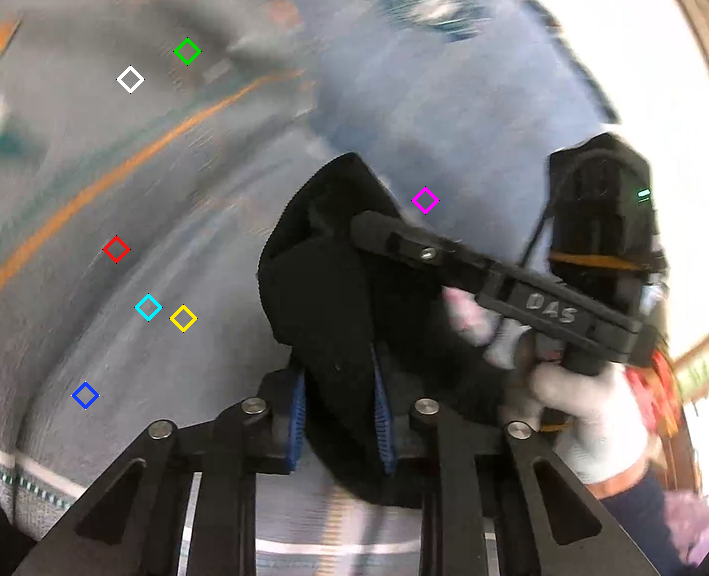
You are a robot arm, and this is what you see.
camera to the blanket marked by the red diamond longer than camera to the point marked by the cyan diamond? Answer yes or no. No.
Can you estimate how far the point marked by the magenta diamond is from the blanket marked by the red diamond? 17.1 inches.
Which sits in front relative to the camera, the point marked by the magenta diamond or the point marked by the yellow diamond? The point marked by the yellow diamond.
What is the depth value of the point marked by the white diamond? 3.8 inches.
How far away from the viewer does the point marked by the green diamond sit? 5.0 inches.
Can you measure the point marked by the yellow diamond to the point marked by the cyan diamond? 0.9 inches.
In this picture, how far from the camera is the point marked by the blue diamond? 3.8 inches.
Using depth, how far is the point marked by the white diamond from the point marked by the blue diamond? 6.2 inches.
